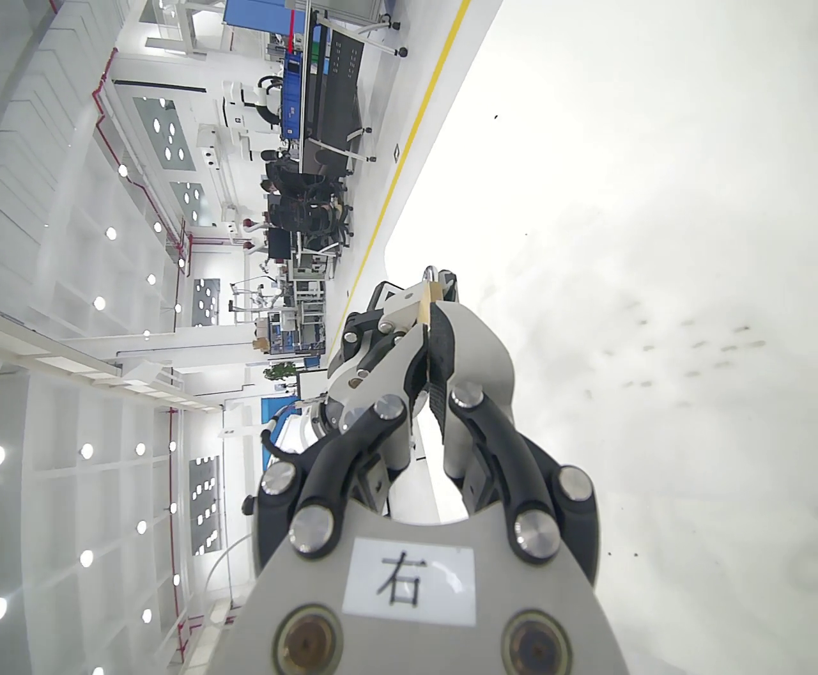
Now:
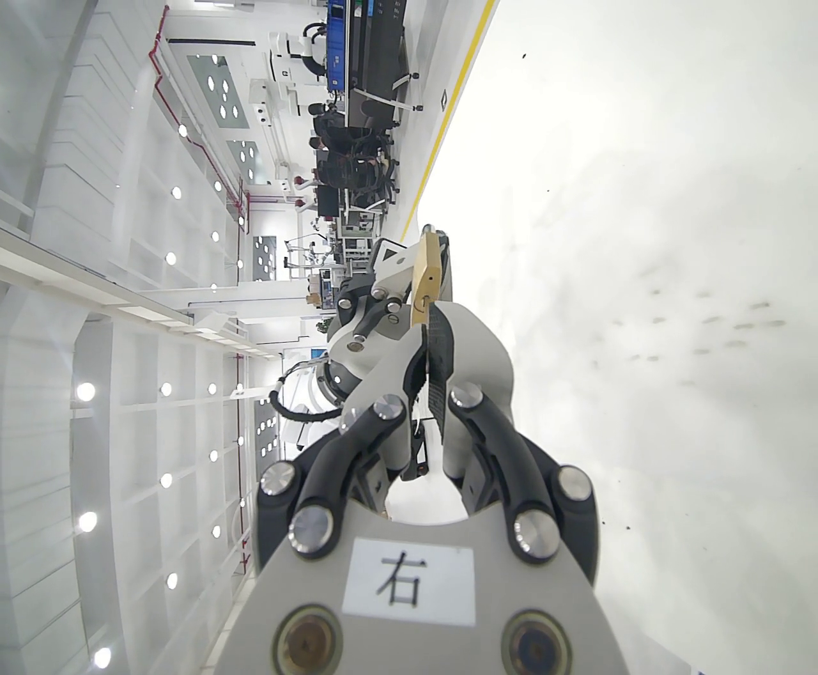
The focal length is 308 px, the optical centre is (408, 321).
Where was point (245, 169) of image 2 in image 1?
[189, 211]
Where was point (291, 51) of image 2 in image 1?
[245, 100]
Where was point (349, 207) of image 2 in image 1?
[301, 250]
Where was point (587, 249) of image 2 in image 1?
[567, 286]
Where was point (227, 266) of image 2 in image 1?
[163, 310]
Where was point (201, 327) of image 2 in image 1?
[130, 379]
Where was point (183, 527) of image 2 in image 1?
[108, 612]
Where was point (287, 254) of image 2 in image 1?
[233, 297]
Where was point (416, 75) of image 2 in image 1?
[369, 130]
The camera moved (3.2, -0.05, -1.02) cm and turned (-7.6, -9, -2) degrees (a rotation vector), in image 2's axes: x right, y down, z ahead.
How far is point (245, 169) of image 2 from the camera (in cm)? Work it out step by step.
Match in image 1: (189, 211)
Lens distortion: too large to triangulate
Depth by eye ~ 572.0 cm
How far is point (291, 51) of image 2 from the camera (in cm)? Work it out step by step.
Match in image 1: (245, 100)
Lens distortion: too large to triangulate
Depth by eye ~ 301.8 cm
